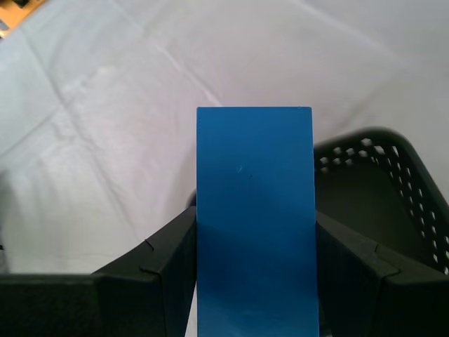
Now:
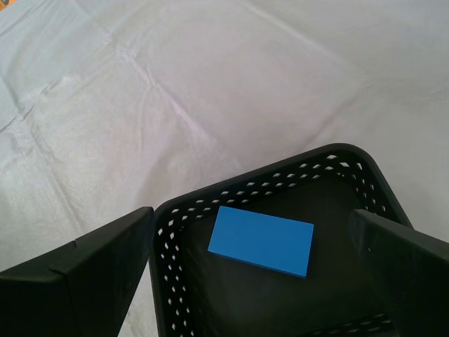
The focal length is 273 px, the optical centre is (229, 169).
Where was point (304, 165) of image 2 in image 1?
[337, 148]
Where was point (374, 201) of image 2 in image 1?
[409, 184]
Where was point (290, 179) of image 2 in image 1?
[322, 162]
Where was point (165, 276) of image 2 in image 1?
moved
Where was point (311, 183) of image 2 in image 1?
[345, 168]
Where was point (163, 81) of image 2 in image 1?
[194, 69]
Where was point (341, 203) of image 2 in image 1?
[374, 188]
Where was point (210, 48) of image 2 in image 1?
[239, 35]
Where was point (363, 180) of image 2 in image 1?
[398, 164]
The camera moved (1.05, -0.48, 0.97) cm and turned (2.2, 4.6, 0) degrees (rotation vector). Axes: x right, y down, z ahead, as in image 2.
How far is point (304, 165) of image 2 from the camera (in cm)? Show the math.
Same point in image 1: (337, 148)
Lens distortion: small
Corrected for the turn = (337, 148) rotated by (-2.2, -4.6, 0) degrees = (312, 159)
Shift in x = 312 - 304 = 8 px, too small to triangulate
Depth by eye ~ 22.3 cm
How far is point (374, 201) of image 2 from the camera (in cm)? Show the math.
Same point in image 1: (409, 184)
Lens distortion: small
Corrected for the turn = (409, 184) rotated by (-2.2, -4.6, 0) degrees = (380, 194)
Shift in y = 194 - 201 = -7 px, too small to triangulate
Depth by eye ~ 20.7 cm
